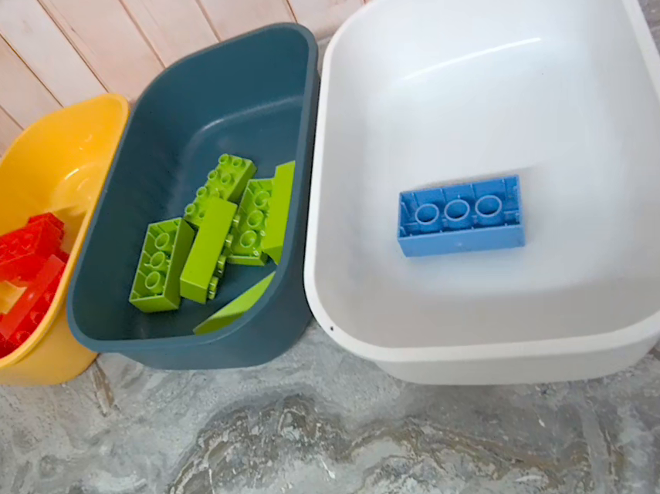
The scene depth at the white tub at pixel (509, 36) is 37.2 cm.
From the lens, pixel (363, 475) is about 27.6 cm away.
Pixel (268, 142) and pixel (16, 324) differ in depth, and the closer of them is pixel (16, 324).
From the viewpoint of this photo, pixel (220, 238) is 35.4 cm away.
Out of pixel (380, 294) and pixel (130, 157), closest to the camera is pixel (380, 294).
Relative to the camera, pixel (493, 300) sits at a depth of 29.9 cm.
